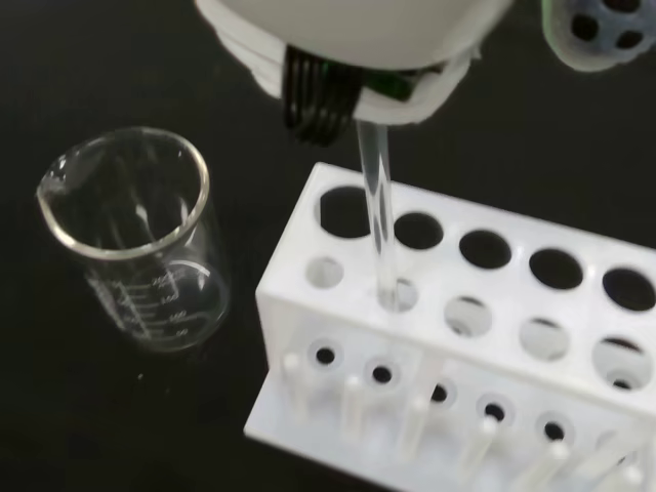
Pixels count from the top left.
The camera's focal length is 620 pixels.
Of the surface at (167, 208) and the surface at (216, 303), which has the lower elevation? the surface at (216, 303)
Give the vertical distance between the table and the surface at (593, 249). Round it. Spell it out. nine centimetres
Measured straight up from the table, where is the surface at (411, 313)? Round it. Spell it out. nine centimetres
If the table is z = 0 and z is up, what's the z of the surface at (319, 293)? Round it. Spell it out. nine centimetres
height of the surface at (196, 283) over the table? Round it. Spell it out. five centimetres
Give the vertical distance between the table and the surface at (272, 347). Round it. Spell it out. three centimetres
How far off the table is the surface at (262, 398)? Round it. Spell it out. zero centimetres
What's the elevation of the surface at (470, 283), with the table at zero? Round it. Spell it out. nine centimetres
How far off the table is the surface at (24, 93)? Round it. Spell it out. zero centimetres
